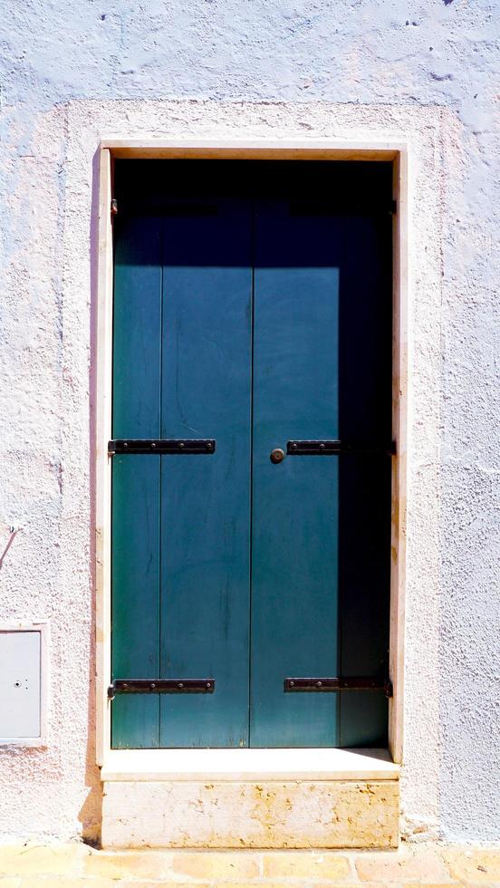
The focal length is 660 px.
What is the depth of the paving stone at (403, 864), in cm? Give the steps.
Endpoints: (357, 871), (445, 863)
True span ≈ 30.8 cm
Span in the image = √((445 - 357)² + (871 - 863)²) = 88 px
Distance = focal length × true span / span in the image = 660 × 30.8 / 88 = 231.0 cm
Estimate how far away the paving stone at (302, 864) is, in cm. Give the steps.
Endpoints: (263, 865), (353, 865)
True span ≈ 31.1 cm
Span in the image = 353 - 263 = 90 px
Distance = focal length × true span / span in the image = 660 × 31.1 / 90 = 228.1 cm
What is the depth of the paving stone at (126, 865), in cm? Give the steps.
Endpoints: (84, 870), (168, 872)
True span ≈ 29.2 cm
Span in the image = √((168 - 84)² + (872 - 870)²) = 84 px
Distance = focal length × true span / span in the image = 660 × 29.2 / 84 = 229.4 cm
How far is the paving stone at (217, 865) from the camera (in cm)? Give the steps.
Endpoints: (172, 865), (260, 867)
True span ≈ 30.2 cm
Span in the image = √((260 - 172)² + (867 - 865)²) = 88 px
Distance = focal length × true span / span in the image = 660 × 30.2 / 88 = 226.5 cm
